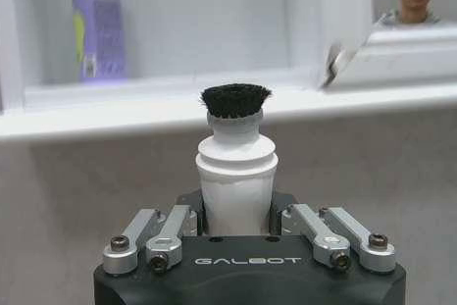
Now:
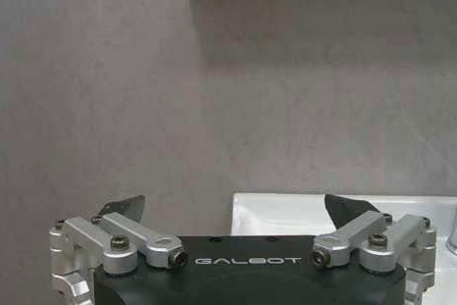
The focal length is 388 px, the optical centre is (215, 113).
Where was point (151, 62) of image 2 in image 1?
out of view
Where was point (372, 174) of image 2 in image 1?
out of view
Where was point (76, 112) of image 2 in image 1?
out of view
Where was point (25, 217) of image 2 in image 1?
out of view
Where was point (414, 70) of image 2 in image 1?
[367, 208]
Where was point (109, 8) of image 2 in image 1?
out of view
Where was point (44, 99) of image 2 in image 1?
out of view
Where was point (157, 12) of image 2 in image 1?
out of view
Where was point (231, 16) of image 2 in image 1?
[98, 157]
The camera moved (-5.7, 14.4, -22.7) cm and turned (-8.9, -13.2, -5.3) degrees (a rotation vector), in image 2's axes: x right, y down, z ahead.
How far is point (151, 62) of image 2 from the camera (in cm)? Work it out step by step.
In image 1: out of view, so can't triangulate
Estimated depth ~ 70.8 cm
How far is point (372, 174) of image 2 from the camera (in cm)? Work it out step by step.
In image 1: out of view, so can't triangulate
Estimated depth ~ 71.3 cm
